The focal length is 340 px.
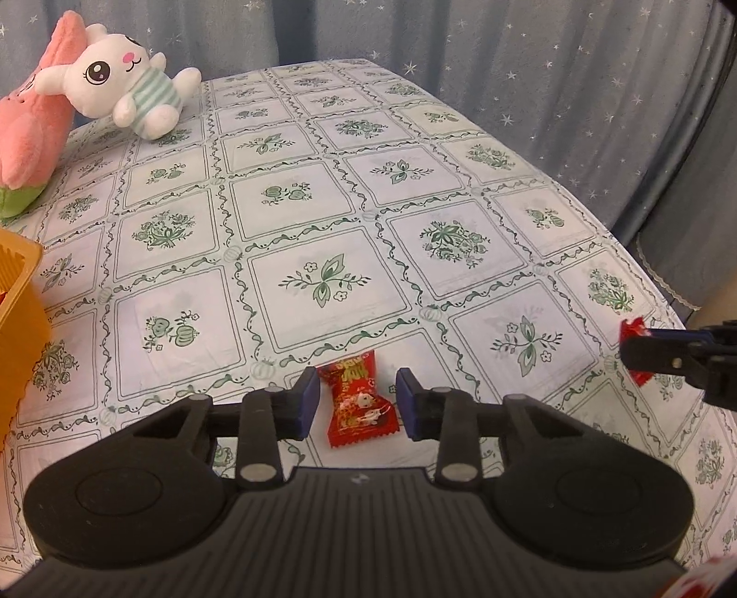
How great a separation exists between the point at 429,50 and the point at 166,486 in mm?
770

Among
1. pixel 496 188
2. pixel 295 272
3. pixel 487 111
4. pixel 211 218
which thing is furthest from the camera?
pixel 487 111

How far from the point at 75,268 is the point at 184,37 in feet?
1.690

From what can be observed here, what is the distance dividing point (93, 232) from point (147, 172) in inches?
3.34

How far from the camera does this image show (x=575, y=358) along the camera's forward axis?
0.187 metres

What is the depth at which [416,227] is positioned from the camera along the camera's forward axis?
24.4cm

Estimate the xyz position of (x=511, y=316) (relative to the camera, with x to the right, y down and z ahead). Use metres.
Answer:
(0.097, 0.016, 0.204)

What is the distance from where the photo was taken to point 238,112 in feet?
1.150

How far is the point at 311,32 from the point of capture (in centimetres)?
49.8

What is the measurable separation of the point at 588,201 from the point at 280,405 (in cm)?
118.2

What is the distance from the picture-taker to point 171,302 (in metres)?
0.194

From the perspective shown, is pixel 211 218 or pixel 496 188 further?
pixel 496 188

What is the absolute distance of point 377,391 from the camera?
0.172 metres

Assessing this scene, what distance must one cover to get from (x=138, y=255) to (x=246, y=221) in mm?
87

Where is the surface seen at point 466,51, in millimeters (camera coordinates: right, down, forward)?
(217, -490, 551)

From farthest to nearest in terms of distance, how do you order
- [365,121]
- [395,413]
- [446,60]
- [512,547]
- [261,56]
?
[446,60]
[261,56]
[365,121]
[395,413]
[512,547]

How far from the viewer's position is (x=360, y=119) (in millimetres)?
341

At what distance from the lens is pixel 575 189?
0.919 metres

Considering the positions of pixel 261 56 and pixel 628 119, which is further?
pixel 628 119

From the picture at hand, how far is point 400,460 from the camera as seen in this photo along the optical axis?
0.151 metres

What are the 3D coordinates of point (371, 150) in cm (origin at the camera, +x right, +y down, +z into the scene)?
(1.1, -13.2, 30.2)

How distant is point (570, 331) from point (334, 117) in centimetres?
31.1

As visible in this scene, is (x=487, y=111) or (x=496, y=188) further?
(x=487, y=111)
